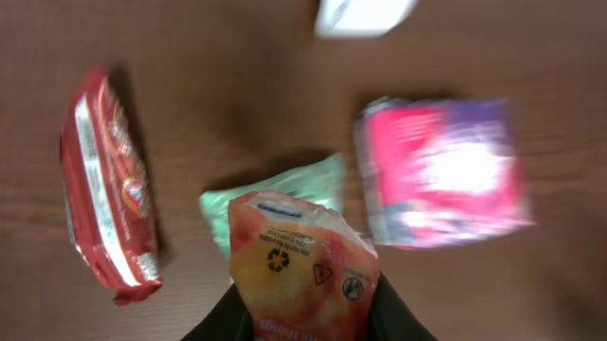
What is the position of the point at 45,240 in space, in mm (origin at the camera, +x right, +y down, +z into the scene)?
(-201, 53, 235)

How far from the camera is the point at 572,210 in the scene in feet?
1.190

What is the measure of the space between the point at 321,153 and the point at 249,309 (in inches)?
9.48

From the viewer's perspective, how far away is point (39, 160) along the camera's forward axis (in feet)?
0.797

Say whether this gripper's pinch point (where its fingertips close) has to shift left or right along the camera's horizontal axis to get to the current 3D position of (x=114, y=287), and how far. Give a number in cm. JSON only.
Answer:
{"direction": "left", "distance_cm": 13.6}

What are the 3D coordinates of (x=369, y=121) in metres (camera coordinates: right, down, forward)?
(0.055, -0.043, 0.267)

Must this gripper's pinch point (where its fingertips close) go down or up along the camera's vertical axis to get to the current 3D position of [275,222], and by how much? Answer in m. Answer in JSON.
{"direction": "up", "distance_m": 0.022}

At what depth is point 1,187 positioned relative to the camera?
23.4 cm

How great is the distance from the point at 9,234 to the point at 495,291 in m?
0.440

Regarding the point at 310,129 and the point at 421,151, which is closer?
the point at 421,151

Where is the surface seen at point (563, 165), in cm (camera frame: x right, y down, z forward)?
(31.4, -0.7, 37.1)

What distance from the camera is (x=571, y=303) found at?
1.114ft

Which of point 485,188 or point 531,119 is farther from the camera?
point 531,119

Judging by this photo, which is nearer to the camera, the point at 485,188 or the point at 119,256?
the point at 119,256

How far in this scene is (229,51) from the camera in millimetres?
296

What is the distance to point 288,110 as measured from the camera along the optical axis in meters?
0.300

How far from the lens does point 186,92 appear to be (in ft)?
0.916

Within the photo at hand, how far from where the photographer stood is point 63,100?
25.4 centimetres

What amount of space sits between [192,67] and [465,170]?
260mm

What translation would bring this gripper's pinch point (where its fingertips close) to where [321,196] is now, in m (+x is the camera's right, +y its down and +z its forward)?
(0.013, -0.013, 0.152)

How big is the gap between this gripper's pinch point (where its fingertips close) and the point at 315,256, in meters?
0.031

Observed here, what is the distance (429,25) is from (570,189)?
26.1cm

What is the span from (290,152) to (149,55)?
156 millimetres

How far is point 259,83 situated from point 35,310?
25.4cm

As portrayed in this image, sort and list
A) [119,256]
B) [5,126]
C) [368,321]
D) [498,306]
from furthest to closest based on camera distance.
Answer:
1. [498,306]
2. [5,126]
3. [119,256]
4. [368,321]

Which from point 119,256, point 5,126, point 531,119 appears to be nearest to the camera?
point 119,256

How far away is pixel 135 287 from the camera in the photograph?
22.1 cm
